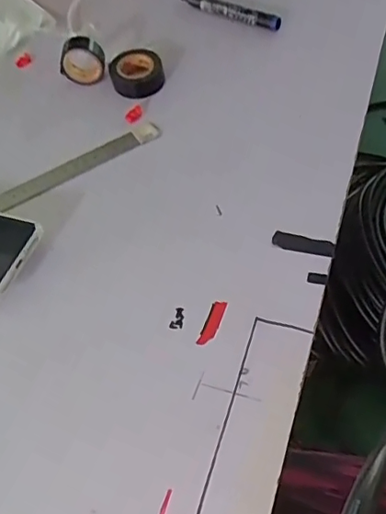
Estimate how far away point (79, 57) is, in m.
0.517
